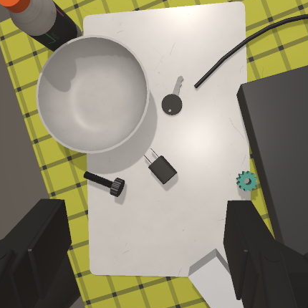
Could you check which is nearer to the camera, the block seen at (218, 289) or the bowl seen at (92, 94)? The block.
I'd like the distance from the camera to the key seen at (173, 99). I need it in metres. 0.370 metres.
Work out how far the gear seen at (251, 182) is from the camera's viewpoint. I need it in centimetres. 33.5 centimetres.
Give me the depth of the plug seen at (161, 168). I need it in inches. 14.1 inches.
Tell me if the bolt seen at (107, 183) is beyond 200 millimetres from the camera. Yes.
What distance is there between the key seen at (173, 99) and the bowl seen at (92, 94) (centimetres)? 11.2 centimetres.
